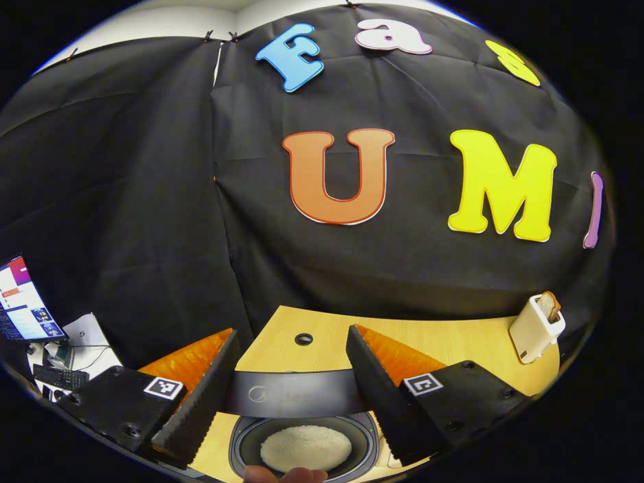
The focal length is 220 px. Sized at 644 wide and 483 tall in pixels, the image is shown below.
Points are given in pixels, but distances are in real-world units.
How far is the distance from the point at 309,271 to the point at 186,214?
46.1 cm

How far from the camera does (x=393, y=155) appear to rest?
1.578ft

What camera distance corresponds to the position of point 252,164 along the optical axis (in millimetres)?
622

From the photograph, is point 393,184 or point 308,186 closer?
point 393,184

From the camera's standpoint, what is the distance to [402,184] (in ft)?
1.63

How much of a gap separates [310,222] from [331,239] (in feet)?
0.26

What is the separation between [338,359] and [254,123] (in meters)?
0.82

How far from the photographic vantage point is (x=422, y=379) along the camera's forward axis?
6.9cm

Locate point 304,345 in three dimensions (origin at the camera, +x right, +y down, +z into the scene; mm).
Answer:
(-41, 331, 551)

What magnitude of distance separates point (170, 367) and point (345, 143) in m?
0.60

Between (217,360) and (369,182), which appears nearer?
(217,360)

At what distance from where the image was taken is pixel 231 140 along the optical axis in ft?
1.98

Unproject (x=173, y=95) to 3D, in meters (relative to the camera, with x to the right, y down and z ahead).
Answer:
(-0.475, -0.569, 0.446)

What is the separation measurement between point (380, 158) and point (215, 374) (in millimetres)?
557

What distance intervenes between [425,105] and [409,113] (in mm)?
50

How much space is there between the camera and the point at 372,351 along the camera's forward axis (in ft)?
0.36

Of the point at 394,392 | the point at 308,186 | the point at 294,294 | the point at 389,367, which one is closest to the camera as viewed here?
the point at 394,392

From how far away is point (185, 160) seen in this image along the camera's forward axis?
0.57 meters

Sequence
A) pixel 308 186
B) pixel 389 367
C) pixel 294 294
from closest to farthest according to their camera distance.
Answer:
1. pixel 389 367
2. pixel 308 186
3. pixel 294 294

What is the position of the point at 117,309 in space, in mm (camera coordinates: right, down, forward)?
(-698, 277, 469)

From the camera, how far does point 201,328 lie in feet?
2.40

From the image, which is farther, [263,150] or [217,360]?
[263,150]

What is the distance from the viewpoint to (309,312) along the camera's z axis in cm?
70.2
